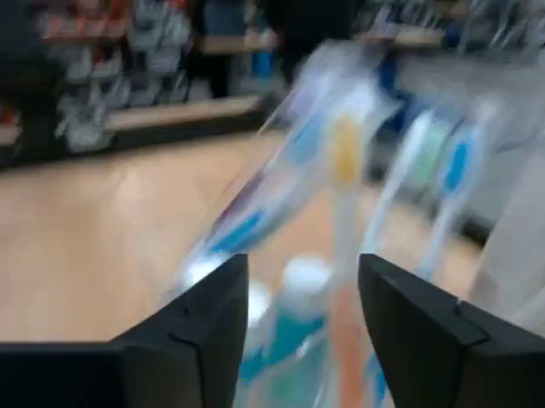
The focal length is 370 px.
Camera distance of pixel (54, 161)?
~481 mm

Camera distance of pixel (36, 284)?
~294 mm

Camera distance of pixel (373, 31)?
~2595 mm

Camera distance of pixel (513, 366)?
~48 mm

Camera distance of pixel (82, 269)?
~310 mm

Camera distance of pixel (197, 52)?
~2034 mm

